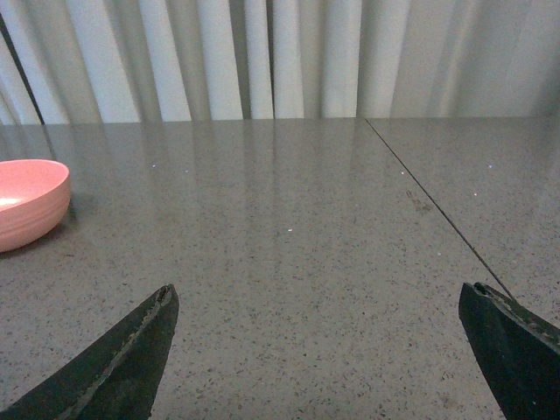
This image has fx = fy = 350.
Depth reading at the table at (307, 219)?
It's about 14.8 inches away.
Looking at this photo, what's the depth of the point at (201, 145)?
I'd say 22.8 inches.
Depth to the point at (34, 133), please.
Looks like 25.6 inches.
How far does the point at (236, 90) lie from the point of view of this shot?
The point at (236, 90) sits about 27.2 inches away.
How far off is the point at (423, 25) from whoever took this picture?
Somewhere near 25.8 inches.
Along the viewing direction, how far away is the point at (537, 371)?
That's 2.9 inches.
